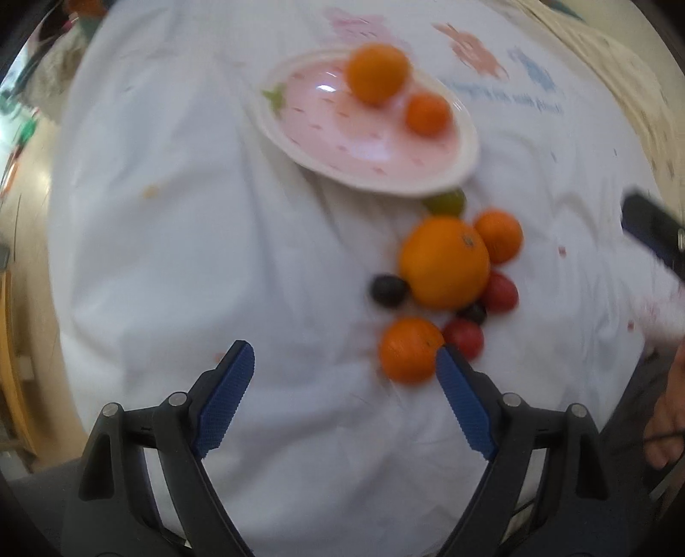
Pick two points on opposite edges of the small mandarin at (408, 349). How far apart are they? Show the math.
Actual size: about 4.2 cm
Edge pixels: (398, 383), (419, 317)
Apparent size = sqrt((419 - 398)^2 + (383 - 317)^2) = 69 px
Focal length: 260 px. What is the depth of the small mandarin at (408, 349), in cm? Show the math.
Depth = focal length * actual size / apparent size = 260 * 4.2 / 69 = 15.8 cm
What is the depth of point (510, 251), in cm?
17.3
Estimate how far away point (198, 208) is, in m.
0.149
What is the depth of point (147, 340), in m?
0.125
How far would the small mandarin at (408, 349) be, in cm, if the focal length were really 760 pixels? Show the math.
Depth = focal length * actual size / apparent size = 760 * 4.2 / 69 = 46.3 cm
